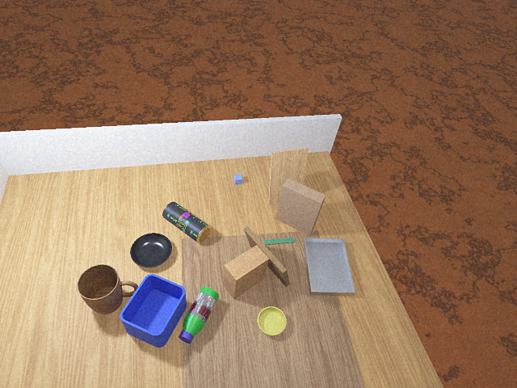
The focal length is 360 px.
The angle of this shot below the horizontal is 49°.
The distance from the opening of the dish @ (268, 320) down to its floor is 0.012 metres.
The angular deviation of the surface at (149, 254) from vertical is 90°.
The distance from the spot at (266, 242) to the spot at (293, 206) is 0.123 metres.
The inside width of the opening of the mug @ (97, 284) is 0.079 metres.
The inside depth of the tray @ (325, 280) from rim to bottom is 0.016 metres.
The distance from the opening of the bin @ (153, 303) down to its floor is 0.069 metres.
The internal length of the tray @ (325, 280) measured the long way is 0.154 metres.
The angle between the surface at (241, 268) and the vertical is 90°.
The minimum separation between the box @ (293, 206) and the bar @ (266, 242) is 0.031 metres.
